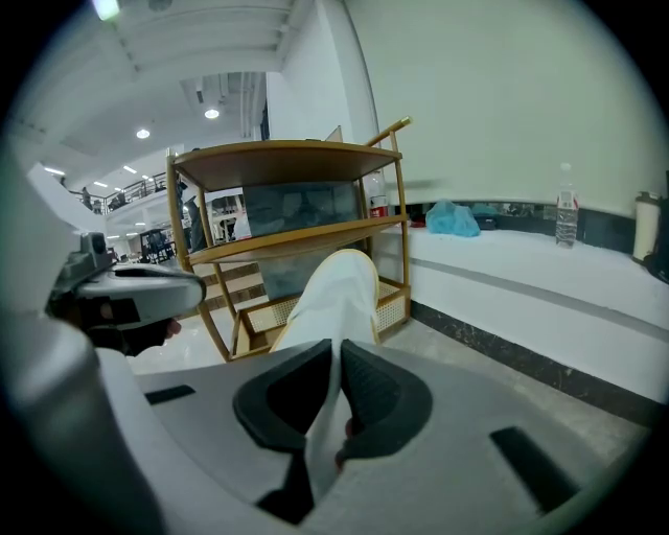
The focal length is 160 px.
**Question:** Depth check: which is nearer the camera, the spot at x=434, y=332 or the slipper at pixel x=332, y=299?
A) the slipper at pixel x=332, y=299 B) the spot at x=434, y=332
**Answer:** A) the slipper at pixel x=332, y=299

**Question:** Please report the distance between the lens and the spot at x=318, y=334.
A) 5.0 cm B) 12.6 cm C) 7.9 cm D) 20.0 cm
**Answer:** B) 12.6 cm

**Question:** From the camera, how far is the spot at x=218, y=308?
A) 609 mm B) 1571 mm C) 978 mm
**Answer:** C) 978 mm

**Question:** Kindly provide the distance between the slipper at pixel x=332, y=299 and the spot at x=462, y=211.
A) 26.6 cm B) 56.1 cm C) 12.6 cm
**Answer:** B) 56.1 cm

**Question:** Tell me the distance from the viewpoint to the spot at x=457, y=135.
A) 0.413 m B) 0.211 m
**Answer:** A) 0.413 m

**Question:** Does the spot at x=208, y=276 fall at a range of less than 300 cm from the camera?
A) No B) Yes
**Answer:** B) Yes

